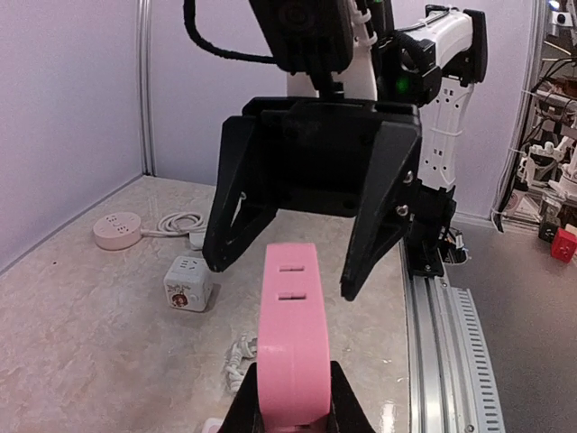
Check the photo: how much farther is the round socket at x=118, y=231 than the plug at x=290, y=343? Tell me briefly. That's about 0.481 m.
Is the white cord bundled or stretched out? The white cord is bundled in loops.
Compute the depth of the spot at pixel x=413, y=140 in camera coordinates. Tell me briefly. Roughly 0.132 m from the viewpoint.
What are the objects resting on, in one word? Table
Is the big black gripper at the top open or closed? It's open
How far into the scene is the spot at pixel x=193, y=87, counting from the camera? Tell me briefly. 0.805 m from the camera.
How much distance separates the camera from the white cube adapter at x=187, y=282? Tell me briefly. The white cube adapter at x=187, y=282 sits about 0.406 m away.
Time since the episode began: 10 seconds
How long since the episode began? 10 seconds
